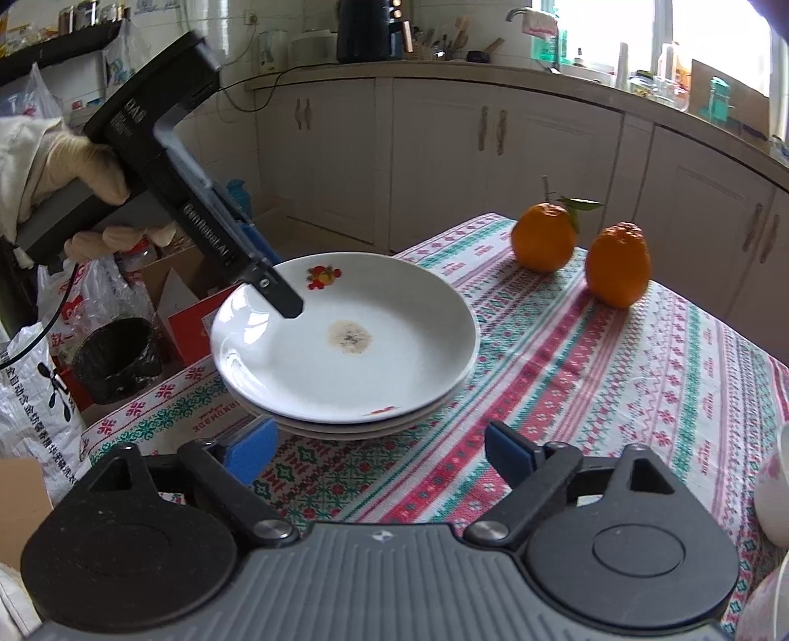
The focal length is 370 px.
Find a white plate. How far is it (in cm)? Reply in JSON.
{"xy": [382, 339], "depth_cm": 27.6}
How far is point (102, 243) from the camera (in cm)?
18.6
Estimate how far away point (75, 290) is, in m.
0.808
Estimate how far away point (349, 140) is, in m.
1.267
